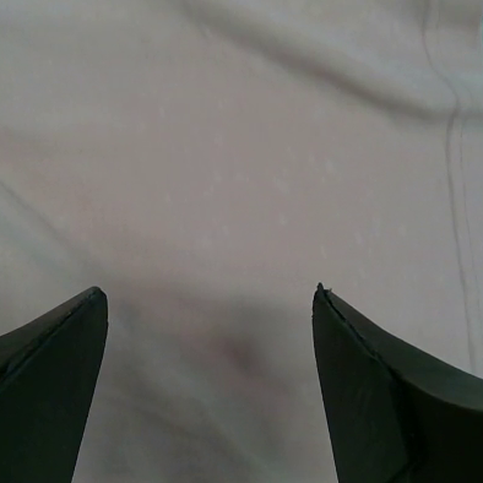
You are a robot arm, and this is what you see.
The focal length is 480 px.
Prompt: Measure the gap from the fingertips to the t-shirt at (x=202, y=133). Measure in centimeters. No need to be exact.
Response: 9 cm in a straight line.

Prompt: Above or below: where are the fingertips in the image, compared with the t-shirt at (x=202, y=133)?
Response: In the image, the fingertips are below the t-shirt at (x=202, y=133).

